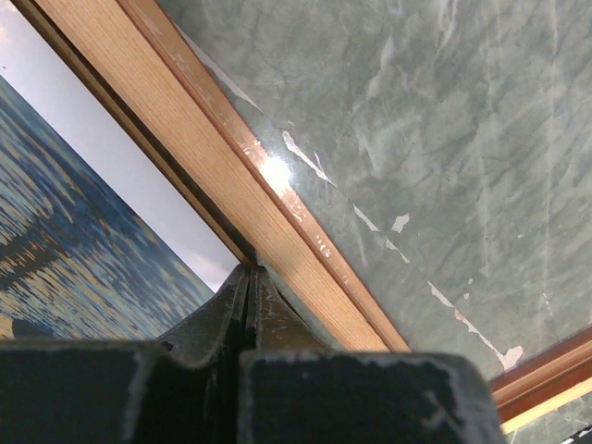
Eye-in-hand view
Query: How far is point (442, 166) from where the picture was taken? Roughly is fine.
Result: 15cm
Query: What's the z-distance of point (259, 131) from the camera? Roughly is fine.
Result: 13cm
Query: Which sits further from the lens, point (52, 191) or point (549, 127)?
Result: point (549, 127)
Query: Work out how far point (330, 169) is from the camera's viewpoint. Roughly is fine.
Result: 14cm
Query: how far away is point (174, 92) from the camera in this shot
Roughly is fine.
Result: 11cm
